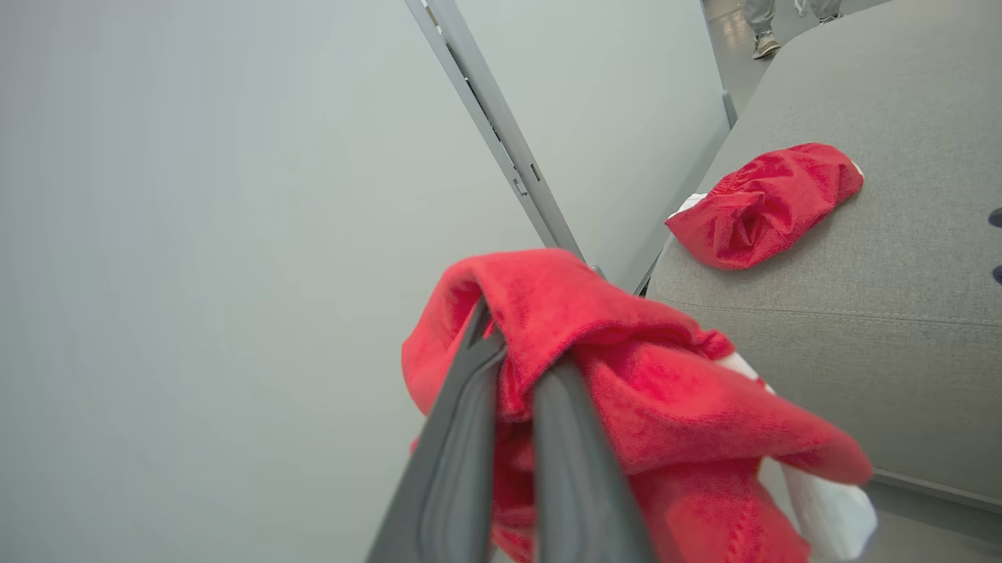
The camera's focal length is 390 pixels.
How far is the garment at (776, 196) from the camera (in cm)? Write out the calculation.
True size ~ 20.4 cm
Edges: (695, 257), (839, 151)
Size in the image = sqrt((839 - 695)**2 + (257 - 151)**2) = 179 px
Distance = focal length * true size / size in the image = 390 * 20.4 / 179 = 44.4 cm
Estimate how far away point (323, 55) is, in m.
0.486
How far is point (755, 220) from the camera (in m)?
0.433
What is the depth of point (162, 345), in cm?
40.5
